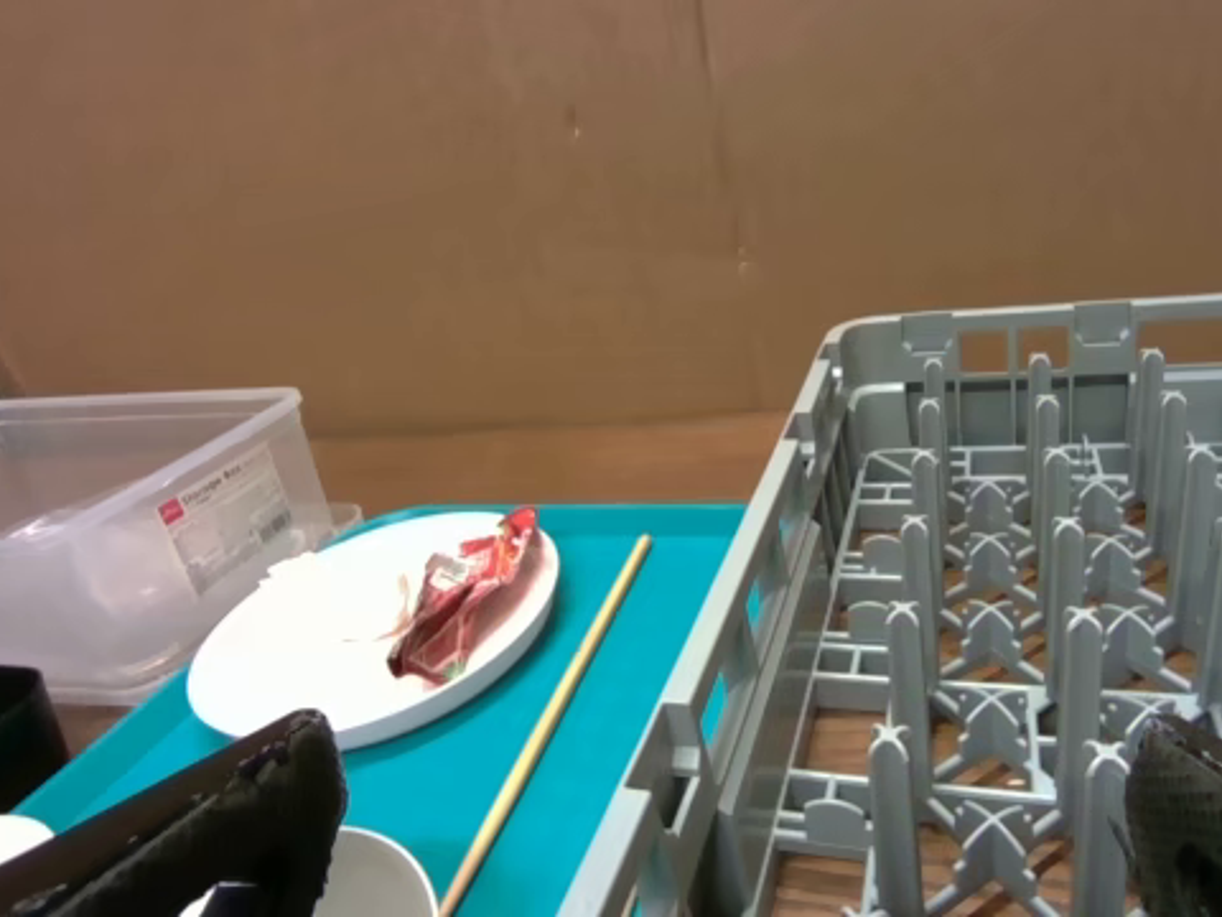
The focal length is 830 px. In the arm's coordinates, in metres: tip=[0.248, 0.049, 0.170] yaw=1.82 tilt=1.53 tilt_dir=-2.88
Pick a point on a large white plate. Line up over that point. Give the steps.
Large white plate: pixel (294, 653)
Where the gripper would land: below the picture
Gap right in the picture: about -0.263 m
Gap up in the picture: about 0.266 m
Picture right, in the arm's axes = (cos(yaw), sin(yaw)) = (cos(1.82), sin(1.82)) = (-0.247, 0.969)
Picture up, in the arm's axes = (-sin(yaw), cos(yaw)) = (-0.969, -0.247)
Move = gap right * picture right + gap up * picture up = -0.263 * (-0.247, 0.969) + 0.266 * (-0.969, -0.247) = (-0.193, -0.321) m
New position = tip + move = (0.248, 0.049) + (-0.193, -0.321) = (0.055, -0.272) m
Length of the move = sqrt((-0.193)^2 + (-0.321)^2) = 0.375 m
Lined up before moving (within 0.02 m)? 0.375 >= 0.02, so no
